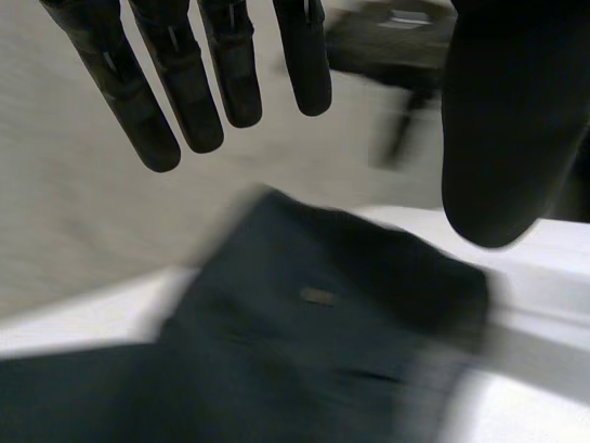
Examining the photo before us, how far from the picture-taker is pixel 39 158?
1.915 ft

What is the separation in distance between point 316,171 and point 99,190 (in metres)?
0.418

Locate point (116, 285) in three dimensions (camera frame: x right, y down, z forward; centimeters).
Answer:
(-27.8, 9.9, 66.5)

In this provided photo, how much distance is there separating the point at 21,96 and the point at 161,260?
0.307 meters

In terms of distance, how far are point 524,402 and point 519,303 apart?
6.01 inches

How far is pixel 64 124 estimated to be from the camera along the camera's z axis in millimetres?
596

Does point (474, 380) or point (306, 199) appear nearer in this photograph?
point (474, 380)

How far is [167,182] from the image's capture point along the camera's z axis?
69.3 centimetres

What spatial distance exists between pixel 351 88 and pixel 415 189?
0.319 meters

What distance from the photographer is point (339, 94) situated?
88.7cm

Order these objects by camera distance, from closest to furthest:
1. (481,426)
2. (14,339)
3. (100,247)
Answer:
1. (481,426)
2. (14,339)
3. (100,247)

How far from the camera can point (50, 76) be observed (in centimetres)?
57.8

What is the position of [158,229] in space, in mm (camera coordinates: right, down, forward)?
(-222, 12, 694)

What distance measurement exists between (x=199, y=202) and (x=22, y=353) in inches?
13.34

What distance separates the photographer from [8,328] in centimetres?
56.1

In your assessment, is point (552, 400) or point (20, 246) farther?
point (20, 246)

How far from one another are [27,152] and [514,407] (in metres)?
0.628

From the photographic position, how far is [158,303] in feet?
1.877

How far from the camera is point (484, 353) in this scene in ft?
1.167

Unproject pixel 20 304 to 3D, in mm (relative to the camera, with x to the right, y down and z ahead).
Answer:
(-381, 115, 592)

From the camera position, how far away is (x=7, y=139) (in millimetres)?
559

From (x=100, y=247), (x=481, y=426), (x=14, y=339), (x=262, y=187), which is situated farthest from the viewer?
(x=262, y=187)
